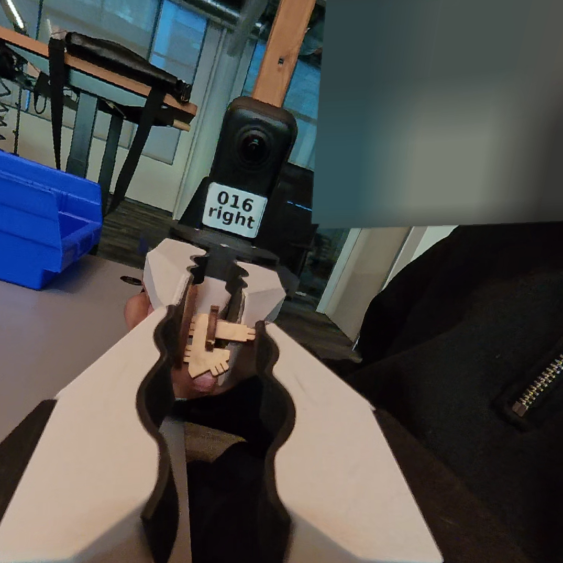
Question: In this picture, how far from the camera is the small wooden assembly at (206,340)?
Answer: 14.3 cm.

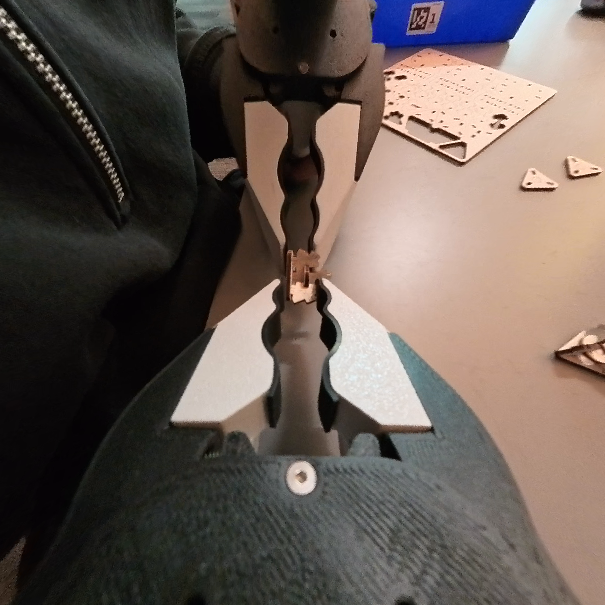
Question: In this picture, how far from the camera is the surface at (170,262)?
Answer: 15.7 cm.

